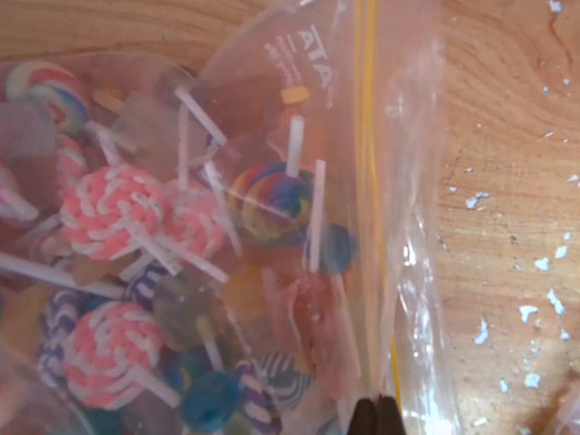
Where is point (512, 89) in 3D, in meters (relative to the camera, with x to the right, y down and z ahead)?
(0.081, -0.044, 0.122)

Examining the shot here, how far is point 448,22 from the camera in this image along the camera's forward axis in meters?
0.125

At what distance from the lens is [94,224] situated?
124mm

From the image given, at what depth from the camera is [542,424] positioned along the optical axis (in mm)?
119

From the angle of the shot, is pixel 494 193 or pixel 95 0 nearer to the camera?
pixel 494 193

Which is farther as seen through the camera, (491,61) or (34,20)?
(34,20)

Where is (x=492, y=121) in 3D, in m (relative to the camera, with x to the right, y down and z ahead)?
(0.074, -0.033, 0.123)

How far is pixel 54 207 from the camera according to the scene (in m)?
0.127

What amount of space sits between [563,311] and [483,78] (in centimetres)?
8.5

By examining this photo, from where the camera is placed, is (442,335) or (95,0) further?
(95,0)

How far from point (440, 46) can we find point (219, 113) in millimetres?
81

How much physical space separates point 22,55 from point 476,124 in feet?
0.519

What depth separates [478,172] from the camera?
0.123 m

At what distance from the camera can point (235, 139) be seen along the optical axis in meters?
0.130

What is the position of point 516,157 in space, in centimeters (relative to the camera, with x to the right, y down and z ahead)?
(8.2, -2.0, 12.1)

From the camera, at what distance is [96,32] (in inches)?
5.66

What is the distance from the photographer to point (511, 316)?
0.397 feet

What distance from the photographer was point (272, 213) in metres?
0.124

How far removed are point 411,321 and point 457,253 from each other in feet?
0.092

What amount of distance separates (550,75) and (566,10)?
0.024 metres

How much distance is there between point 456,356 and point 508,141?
0.246 feet
